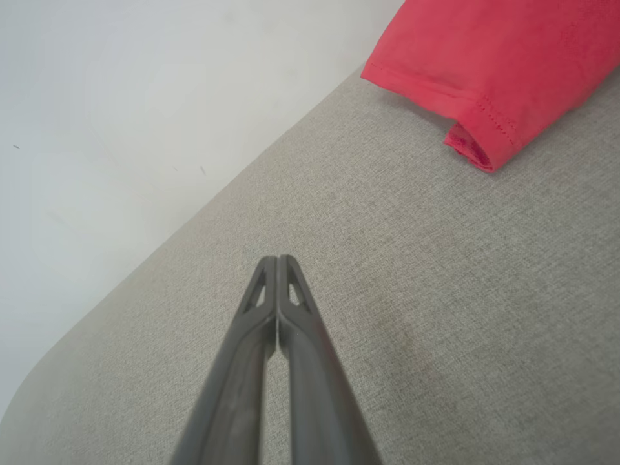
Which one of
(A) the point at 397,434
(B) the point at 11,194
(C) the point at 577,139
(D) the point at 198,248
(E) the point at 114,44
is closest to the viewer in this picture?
(A) the point at 397,434

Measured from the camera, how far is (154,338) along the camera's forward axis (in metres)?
0.286

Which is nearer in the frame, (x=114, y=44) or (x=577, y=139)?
(x=577, y=139)

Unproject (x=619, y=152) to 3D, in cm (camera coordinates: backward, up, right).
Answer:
(-15.4, 3.7, 14.4)

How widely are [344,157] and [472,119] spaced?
12.4 cm

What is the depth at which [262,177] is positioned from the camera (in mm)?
371

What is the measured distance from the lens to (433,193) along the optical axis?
0.200 metres

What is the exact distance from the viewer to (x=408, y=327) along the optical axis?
0.524ft

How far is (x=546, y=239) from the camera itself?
0.489 ft

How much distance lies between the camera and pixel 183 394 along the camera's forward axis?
0.218m

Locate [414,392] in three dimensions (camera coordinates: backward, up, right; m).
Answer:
(-0.141, -0.073, 0.048)

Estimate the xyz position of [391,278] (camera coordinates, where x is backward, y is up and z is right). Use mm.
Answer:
(-180, -26, 46)

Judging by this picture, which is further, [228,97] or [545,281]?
[228,97]

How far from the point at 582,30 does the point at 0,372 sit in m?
1.180

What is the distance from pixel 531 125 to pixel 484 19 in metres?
0.079

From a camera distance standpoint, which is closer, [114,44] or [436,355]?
[436,355]

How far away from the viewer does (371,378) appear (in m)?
0.155

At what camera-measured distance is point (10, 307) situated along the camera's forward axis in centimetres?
63.3

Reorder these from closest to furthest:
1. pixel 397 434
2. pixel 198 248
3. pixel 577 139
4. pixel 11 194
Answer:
1. pixel 397 434
2. pixel 577 139
3. pixel 198 248
4. pixel 11 194

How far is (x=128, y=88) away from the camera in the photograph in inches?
19.53

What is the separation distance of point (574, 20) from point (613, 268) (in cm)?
12.5

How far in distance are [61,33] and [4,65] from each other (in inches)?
3.92

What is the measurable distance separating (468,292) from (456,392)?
0.047m
